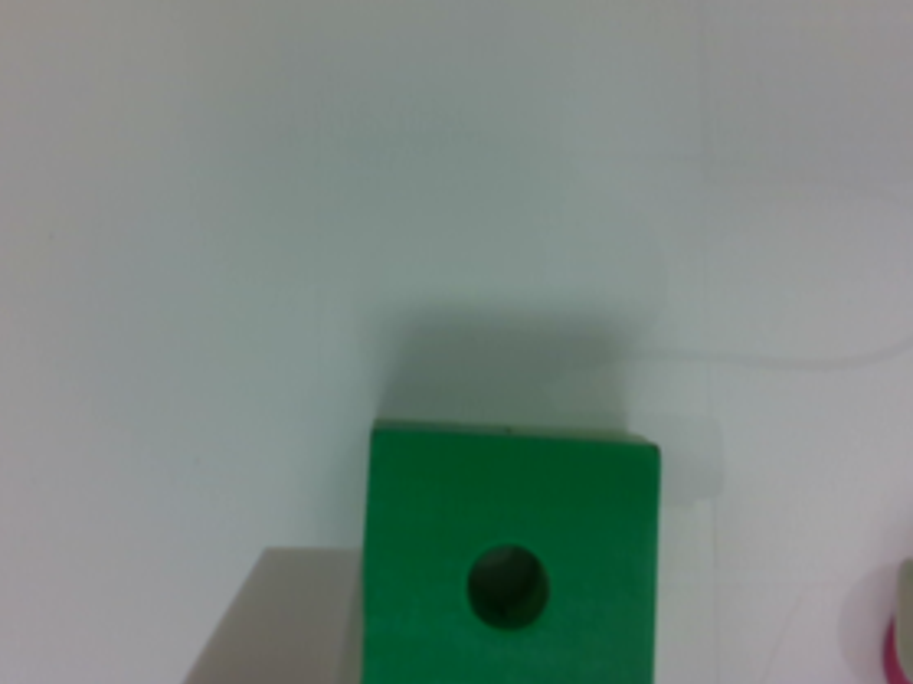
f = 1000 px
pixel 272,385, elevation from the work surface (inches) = 0.0
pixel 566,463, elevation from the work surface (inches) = 1.4
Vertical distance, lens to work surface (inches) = 9.1
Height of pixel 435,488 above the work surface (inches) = 1.3
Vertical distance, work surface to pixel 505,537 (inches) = 1.4
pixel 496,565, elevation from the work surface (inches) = 1.1
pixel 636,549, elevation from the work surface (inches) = 1.4
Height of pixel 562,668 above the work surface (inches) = 1.5
